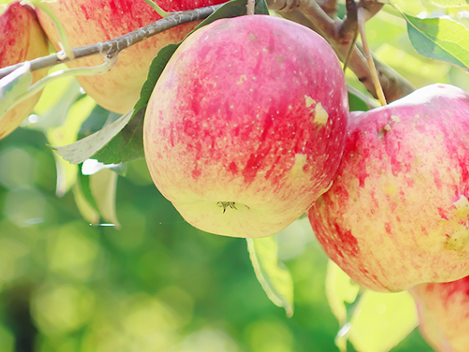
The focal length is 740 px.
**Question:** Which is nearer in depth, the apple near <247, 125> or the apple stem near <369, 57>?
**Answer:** The apple.

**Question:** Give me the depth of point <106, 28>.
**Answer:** ~26.6 cm.

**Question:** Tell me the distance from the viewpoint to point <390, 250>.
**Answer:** ~26.4 cm.

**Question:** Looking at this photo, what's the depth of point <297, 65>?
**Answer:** ~23.6 cm.

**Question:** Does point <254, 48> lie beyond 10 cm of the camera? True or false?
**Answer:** True.

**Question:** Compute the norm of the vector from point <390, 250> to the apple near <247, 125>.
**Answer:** ~7.6 cm.

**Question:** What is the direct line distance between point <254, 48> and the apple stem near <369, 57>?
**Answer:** ~6.7 cm.

